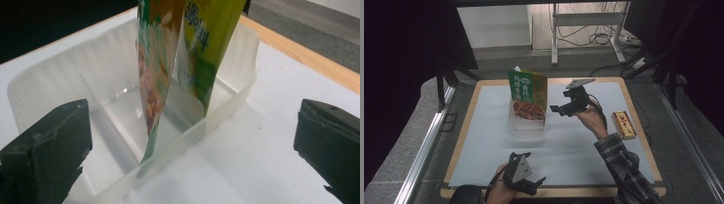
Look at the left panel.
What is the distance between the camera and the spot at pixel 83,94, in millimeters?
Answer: 279 mm
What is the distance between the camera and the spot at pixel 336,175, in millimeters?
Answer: 74 mm
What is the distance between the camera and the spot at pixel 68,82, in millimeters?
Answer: 259 mm
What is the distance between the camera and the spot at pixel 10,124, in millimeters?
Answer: 301 mm
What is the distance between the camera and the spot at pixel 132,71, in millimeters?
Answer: 308 mm
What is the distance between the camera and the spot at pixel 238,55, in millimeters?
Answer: 271 mm
